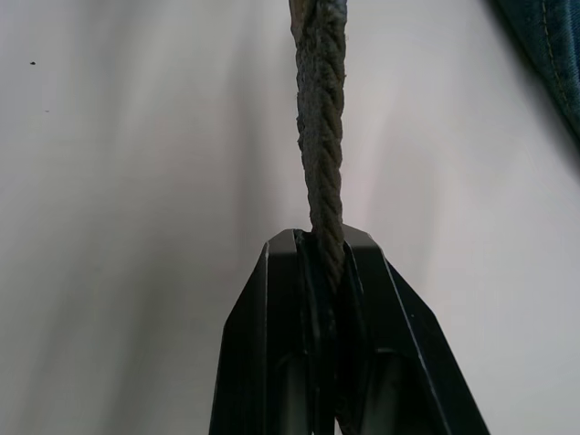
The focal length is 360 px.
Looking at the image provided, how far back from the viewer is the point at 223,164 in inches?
5.25

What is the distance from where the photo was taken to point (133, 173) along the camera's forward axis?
0.428 ft

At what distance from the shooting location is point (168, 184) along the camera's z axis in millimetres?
130

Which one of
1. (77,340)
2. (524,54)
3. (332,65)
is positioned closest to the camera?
(332,65)

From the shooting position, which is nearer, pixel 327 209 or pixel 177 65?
pixel 327 209

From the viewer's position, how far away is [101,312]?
0.12 m

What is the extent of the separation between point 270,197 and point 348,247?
6.5cm

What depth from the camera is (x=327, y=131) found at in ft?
0.22

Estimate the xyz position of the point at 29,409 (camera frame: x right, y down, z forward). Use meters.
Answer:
(-0.080, 0.059, 0.109)

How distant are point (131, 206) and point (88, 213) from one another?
0.01m

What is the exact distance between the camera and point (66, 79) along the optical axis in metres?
0.14

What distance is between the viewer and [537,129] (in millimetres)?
149

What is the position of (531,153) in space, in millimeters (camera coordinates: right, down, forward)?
(100, -26, 146)

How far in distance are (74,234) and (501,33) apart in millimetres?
198

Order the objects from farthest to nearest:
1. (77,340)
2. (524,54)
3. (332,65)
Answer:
(524,54) > (77,340) > (332,65)

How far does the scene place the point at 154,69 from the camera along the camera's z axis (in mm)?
141

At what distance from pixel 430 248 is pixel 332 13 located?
95mm

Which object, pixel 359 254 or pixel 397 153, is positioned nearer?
pixel 359 254

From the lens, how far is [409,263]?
12.9cm

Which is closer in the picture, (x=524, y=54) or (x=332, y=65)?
(x=332, y=65)

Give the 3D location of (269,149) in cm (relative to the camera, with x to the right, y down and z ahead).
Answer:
(-0.8, -2.6, 13.6)

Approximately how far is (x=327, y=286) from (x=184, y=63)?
0.12m

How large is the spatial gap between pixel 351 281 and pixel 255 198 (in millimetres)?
73
